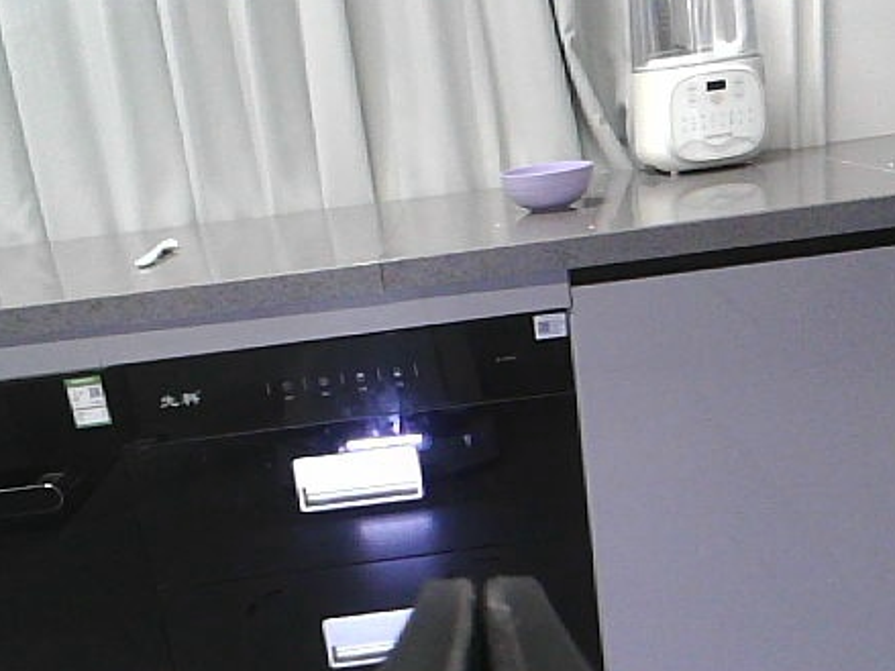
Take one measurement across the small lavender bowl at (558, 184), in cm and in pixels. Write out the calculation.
Real span ≈ 11.9 cm
Endpoints: (505, 192), (590, 180)
Span in the image = √((590 − 505)² + (192 − 180)²) = 86 px
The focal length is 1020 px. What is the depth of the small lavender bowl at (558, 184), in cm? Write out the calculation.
Depth = focal length × real span ÷ span in the image = 1020 × 11.9 ÷ 86 = 141.1 cm
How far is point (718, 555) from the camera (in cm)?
137.6
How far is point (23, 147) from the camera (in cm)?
181.5
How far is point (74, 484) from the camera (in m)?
1.32
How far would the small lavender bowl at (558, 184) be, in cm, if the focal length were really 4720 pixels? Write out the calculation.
Depth = focal length × real span ÷ span in the image = 4720 × 11.9 ÷ 86 = 653.1 cm
